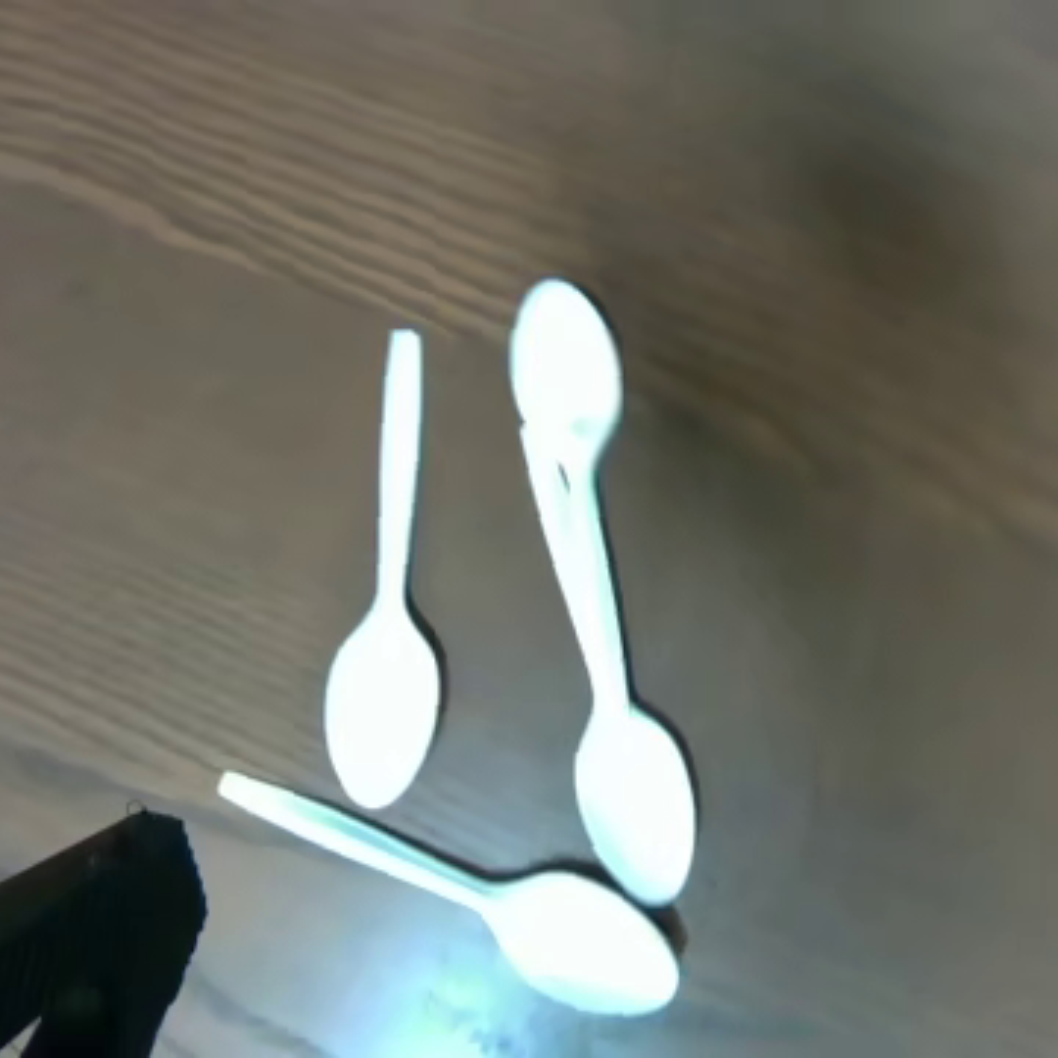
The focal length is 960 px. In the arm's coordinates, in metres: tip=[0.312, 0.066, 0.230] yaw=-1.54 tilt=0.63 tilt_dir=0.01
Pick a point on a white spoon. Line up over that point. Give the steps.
White spoon: at (586, 950)
Where the gripper would land: (615, 749)
Gap right in the image ≈ -0.009 m
Gap up in the image ≈ -0.066 m
Image right, in the arm's axes = (cos(yaw), sin(yaw)) = (cos(-1.54), sin(-1.54)) = (0.031, -1.000)
Image up, in the arm's axes = (-sin(yaw), cos(yaw)) = (1.000, 0.031)
Move = gap right × image right + gap up × image up = -0.009 × (0.031, -1.000) + (-0.066) × (1.000, 0.031) = (-0.066, 0.007) m
Goal = tip + move = (0.312, 0.066) + (-0.066, 0.007) = (0.246, 0.073) m
Length of the move = √((-0.066)² + 0.007²) = 0.066 m
Lined up already (within 0.02 m)? 0.066 ≥ 0.02, so no
